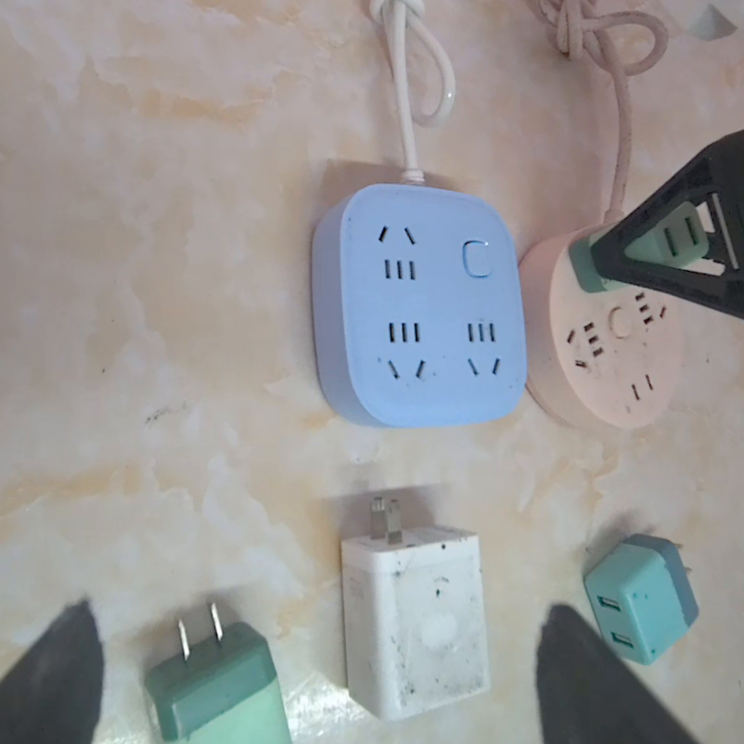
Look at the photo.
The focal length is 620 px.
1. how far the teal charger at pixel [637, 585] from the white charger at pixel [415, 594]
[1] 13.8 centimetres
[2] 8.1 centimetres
1
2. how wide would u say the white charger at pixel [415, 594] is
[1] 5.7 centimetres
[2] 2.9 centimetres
1
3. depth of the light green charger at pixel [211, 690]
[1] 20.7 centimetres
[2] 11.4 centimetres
1
